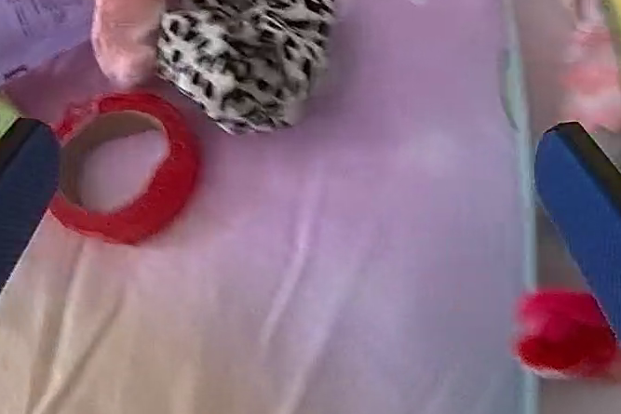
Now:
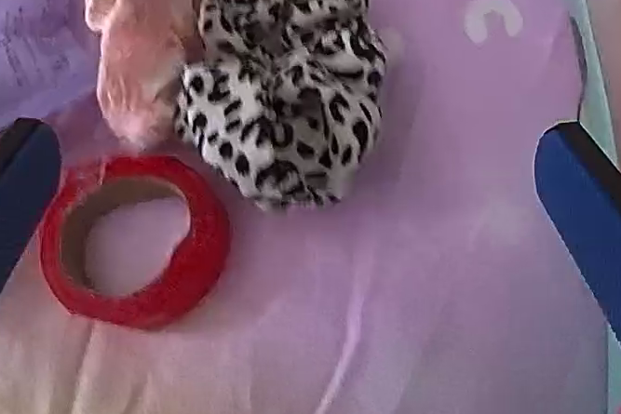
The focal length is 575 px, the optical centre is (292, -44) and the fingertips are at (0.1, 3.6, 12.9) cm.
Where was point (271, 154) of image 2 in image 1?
[233, 83]
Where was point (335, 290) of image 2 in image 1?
[288, 205]
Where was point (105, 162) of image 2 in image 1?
[97, 99]
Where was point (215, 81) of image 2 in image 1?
[189, 25]
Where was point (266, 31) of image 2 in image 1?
out of view
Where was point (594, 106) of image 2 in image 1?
[510, 56]
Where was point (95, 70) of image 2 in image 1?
[90, 20]
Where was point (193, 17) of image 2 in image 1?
out of view
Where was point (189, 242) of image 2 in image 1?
[167, 165]
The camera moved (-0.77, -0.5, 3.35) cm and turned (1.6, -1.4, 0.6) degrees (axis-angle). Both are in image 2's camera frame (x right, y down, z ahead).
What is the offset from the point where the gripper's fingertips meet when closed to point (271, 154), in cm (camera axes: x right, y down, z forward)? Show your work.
Match in image 1: (233, 83)
Lens distortion: too large to triangulate
Depth ≈ 12.2 cm
Right of the camera ≈ -0.5 cm
Down from the camera ≈ 4.4 cm
Offset = (right, down, depth) − fingertips = (-0.5, 4.4, 12.2) − (0.1, 3.6, 12.9) = (-0.6, 0.8, -0.7) cm
Between the fingers? yes
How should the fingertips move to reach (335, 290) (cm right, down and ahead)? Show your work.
Match in image 1: (288, 205)
Lens distortion: too large to triangulate
Depth ≈ 13.5 cm
Right of the camera ≈ 1.2 cm
Down from the camera ≈ 8.9 cm
Offset = (right, down, depth) − fingertips = (1.2, 8.9, 13.5) − (0.1, 3.6, 12.9) = (1.1, 5.3, 0.6) cm
Between the fingers? no
